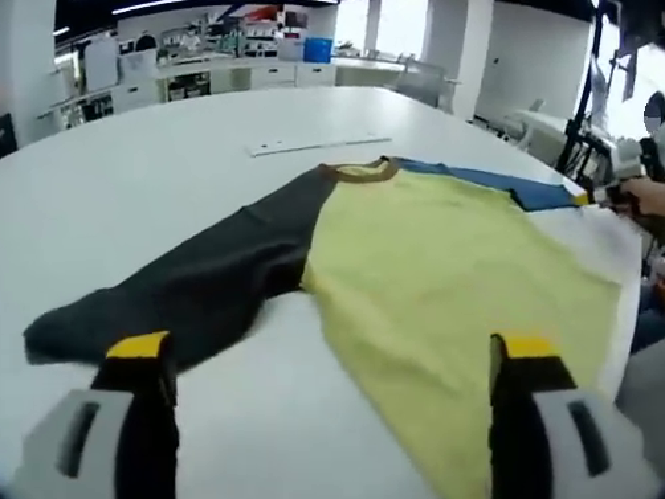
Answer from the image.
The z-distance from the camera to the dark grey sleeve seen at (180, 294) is 8.2 inches.
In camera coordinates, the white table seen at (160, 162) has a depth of 15.7 inches.
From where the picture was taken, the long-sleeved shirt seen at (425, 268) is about 10.3 inches away.
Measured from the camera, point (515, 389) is 2.7 inches away.
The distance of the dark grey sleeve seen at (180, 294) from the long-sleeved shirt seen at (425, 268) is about 8.9 inches.
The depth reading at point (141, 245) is 9.9 inches.
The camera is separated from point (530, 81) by 114.6 inches.
